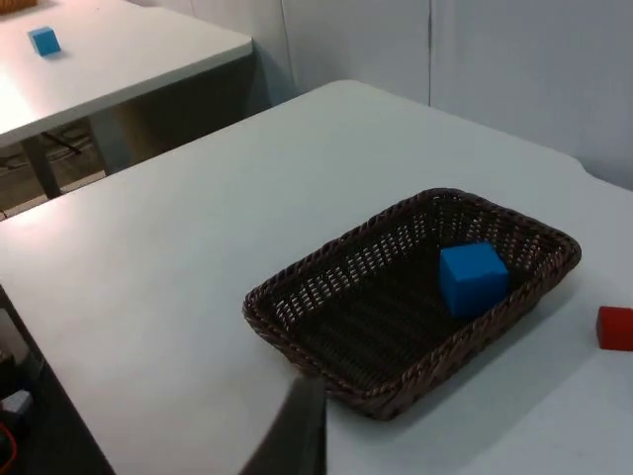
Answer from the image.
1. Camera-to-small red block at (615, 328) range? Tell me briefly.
The small red block at (615, 328) sits about 54.6 cm away.
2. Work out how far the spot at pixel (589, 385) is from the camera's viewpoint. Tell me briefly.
Roughly 53.2 cm.
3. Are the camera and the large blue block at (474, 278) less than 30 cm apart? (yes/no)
No.
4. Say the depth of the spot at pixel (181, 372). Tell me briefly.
59.3 cm.
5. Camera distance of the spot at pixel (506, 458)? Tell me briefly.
Estimated at 48.3 cm.
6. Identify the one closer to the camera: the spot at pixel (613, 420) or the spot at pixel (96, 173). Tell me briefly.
Going with the spot at pixel (613, 420).
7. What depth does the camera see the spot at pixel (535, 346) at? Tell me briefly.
Depth: 57.3 cm.
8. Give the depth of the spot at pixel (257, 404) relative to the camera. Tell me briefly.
About 55.2 cm.
